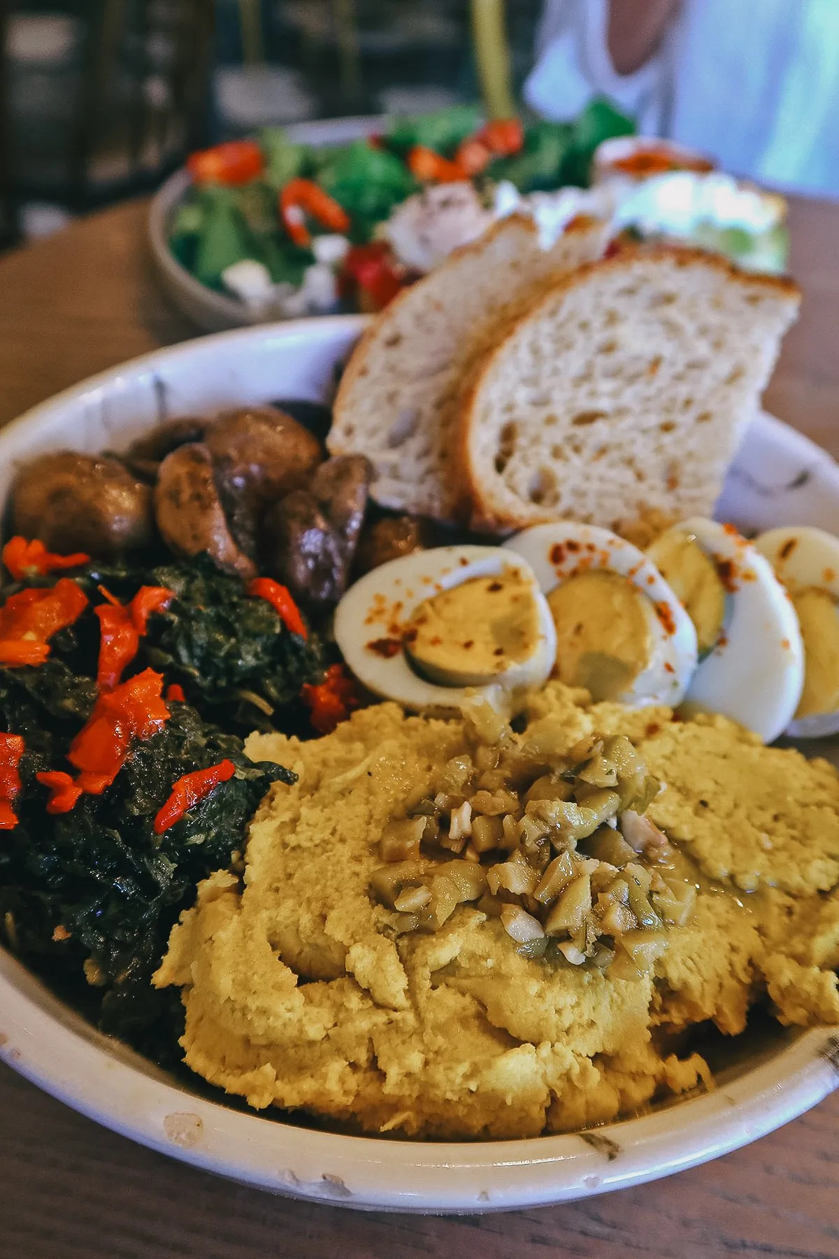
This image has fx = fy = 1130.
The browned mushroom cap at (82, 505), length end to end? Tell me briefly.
About 35 mm, I think.
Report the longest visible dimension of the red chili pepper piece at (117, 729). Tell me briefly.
It comes to about 28 mm.
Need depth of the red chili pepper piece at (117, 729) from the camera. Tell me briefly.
The red chili pepper piece at (117, 729) sits about 236 mm away.
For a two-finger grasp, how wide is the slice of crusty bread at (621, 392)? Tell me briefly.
Best guess: 78 mm.
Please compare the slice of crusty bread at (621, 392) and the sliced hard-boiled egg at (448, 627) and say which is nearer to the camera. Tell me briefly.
Closer: the sliced hard-boiled egg
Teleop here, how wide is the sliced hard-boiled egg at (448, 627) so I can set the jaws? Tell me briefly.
Approximately 40 mm.
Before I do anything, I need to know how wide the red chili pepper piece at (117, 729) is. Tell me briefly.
Roughly 13 mm.
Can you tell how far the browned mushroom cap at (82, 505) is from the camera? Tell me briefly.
Its depth is about 274 mm.
